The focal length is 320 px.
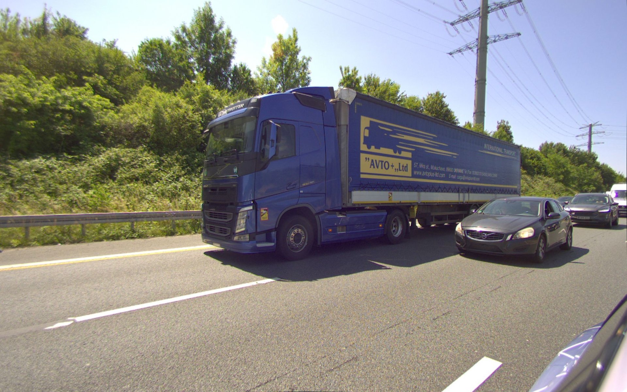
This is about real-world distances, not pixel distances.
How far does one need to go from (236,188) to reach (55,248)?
17.2 feet

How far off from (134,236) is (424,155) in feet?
31.9

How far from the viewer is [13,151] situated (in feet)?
41.8

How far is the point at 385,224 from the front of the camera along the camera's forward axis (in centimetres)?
911

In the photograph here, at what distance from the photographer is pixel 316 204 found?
7.49 m

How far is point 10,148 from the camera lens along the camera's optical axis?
12.4 m

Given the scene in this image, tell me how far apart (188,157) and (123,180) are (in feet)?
12.6

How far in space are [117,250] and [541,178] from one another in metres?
73.2

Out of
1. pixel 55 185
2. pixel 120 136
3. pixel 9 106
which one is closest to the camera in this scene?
pixel 55 185

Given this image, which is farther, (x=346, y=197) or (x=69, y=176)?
(x=69, y=176)

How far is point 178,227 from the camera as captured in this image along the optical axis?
11798mm

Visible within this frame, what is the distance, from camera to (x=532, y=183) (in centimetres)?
5506

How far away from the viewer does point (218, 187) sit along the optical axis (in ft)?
25.5

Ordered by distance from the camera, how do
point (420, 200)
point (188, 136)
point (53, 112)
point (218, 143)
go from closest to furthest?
point (218, 143) < point (420, 200) < point (53, 112) < point (188, 136)

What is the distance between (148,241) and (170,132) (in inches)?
353

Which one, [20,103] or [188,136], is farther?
[188,136]

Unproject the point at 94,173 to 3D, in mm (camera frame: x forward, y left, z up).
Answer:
(12994, 8625, 725)

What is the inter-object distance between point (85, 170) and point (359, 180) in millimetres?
11221

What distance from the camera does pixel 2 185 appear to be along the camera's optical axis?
430 inches

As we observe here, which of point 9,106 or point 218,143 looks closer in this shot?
point 218,143

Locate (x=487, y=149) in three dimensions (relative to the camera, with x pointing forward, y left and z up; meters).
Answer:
(13.96, -7.65, 1.79)

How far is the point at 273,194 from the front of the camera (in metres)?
6.78

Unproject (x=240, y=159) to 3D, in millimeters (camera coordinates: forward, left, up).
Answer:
(7002, 1492, 675)
